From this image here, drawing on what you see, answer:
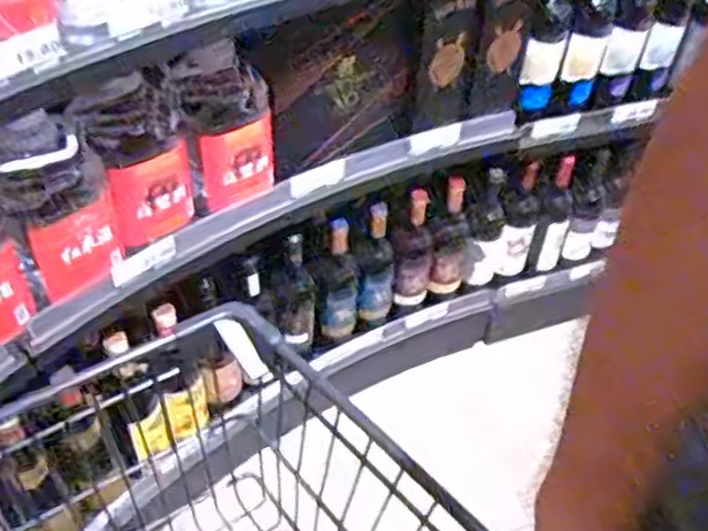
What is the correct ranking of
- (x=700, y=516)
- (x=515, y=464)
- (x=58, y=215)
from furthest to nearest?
(x=515, y=464), (x=58, y=215), (x=700, y=516)

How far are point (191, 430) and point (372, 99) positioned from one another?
1.797 feet

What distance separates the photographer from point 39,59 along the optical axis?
701mm

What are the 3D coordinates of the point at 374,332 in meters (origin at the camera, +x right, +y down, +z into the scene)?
(0.035, 0.117, 1.320)

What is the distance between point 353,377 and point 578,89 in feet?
2.02

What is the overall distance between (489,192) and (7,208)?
2.503 ft

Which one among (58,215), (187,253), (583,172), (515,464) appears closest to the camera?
(58,215)

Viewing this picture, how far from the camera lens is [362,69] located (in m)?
1.01

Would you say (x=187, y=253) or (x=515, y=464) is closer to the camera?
(x=187, y=253)

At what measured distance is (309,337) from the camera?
1233 millimetres

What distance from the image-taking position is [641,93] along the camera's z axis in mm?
1252

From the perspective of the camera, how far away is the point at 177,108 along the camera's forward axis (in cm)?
87.1

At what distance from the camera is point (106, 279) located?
3.031ft

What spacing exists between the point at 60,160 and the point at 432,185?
599mm

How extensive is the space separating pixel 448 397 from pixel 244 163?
704 mm

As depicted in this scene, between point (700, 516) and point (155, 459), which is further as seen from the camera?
point (155, 459)

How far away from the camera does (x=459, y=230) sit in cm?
129.0

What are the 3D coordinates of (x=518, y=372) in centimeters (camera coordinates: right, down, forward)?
(33.1, 21.6, 150.7)

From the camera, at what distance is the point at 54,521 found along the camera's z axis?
101.0cm

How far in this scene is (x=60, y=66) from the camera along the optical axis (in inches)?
28.28

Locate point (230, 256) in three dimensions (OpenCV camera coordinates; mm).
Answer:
(-171, -12, 1055)

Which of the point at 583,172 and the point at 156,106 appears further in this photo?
the point at 583,172

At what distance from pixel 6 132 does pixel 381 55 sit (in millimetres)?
485
